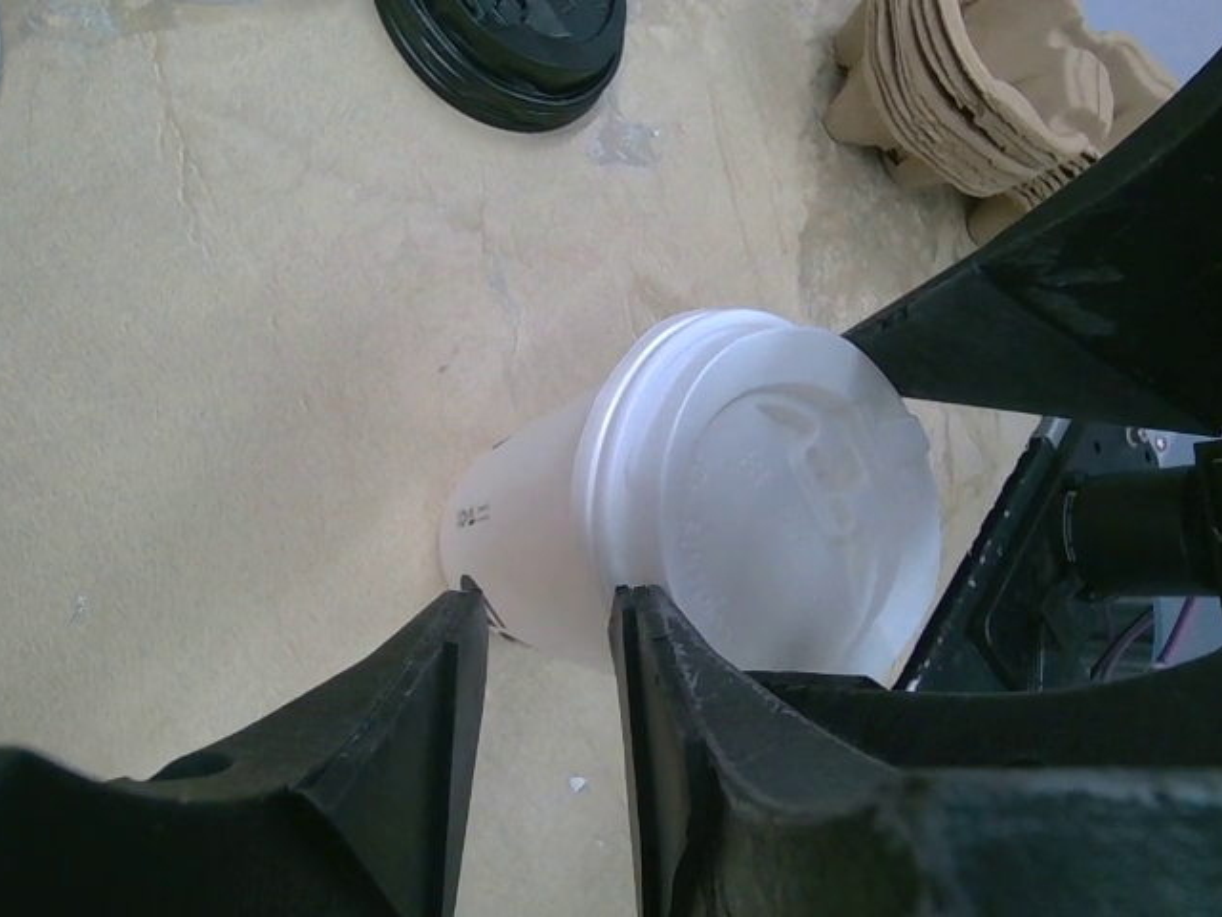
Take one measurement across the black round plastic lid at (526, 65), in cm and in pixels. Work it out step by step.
Real size: about 7.0 cm
Opposite edges: (411, 65), (617, 65)
Size in pixels = 617 - 411 = 206 px
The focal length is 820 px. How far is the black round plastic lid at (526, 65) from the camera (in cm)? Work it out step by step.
Depth = focal length * real size / size in pixels = 820 * 7.0 / 206 = 27.9 cm
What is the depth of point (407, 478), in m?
0.247
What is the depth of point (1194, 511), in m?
0.367
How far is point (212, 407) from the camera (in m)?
0.220
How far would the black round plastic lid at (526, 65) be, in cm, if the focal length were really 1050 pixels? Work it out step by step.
Depth = focal length * real size / size in pixels = 1050 * 7.0 / 206 = 35.7 cm
